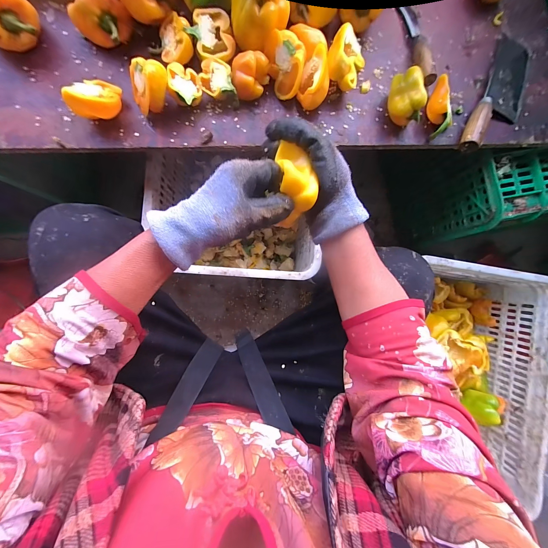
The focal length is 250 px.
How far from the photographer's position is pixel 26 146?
0.400 metres

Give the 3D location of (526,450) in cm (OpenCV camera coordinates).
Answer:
(58.0, 40.6, 57.5)

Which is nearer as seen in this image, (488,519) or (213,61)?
(488,519)

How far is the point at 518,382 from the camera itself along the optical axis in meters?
0.608

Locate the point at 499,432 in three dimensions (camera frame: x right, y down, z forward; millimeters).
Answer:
(577, 406, 641)

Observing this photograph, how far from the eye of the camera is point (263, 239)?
0.725 metres

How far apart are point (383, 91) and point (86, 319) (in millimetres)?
556

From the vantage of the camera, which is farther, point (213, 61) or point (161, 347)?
point (213, 61)

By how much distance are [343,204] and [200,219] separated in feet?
0.516

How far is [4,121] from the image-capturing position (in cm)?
40.0

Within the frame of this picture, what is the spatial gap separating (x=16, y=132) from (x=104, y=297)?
0.403 metres

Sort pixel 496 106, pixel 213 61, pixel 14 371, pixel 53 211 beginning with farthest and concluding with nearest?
pixel 496 106 → pixel 213 61 → pixel 53 211 → pixel 14 371

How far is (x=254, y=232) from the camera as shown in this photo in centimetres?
70.4

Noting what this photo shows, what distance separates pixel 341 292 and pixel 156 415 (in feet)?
0.944

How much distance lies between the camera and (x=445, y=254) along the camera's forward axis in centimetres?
83.9

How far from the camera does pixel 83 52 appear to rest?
0.416 m

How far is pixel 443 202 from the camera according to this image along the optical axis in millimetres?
612

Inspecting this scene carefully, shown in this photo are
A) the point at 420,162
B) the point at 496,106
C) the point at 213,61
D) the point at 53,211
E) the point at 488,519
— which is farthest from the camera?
the point at 420,162

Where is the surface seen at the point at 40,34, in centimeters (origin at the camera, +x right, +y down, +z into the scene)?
(-37.9, -38.9, 40.6)

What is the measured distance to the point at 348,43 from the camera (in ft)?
1.317

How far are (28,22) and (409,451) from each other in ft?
2.423

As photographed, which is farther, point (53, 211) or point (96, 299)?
point (53, 211)

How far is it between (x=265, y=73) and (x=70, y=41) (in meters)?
0.327
